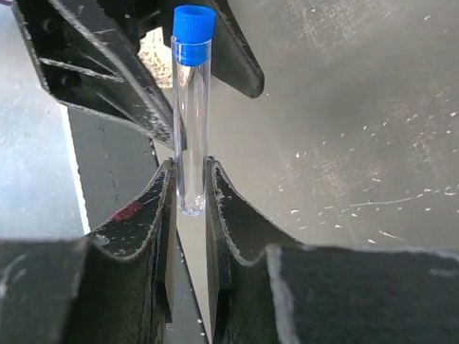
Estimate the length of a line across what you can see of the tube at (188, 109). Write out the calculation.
Physical size: about 1.2 cm
Opposite edges: (174, 109), (208, 111)
Size in the image = sqrt((208 - 174)^2 + (111 - 109)^2) = 34 px
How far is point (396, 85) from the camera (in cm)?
24.2
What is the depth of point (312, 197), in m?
0.267
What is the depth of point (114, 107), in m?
0.178
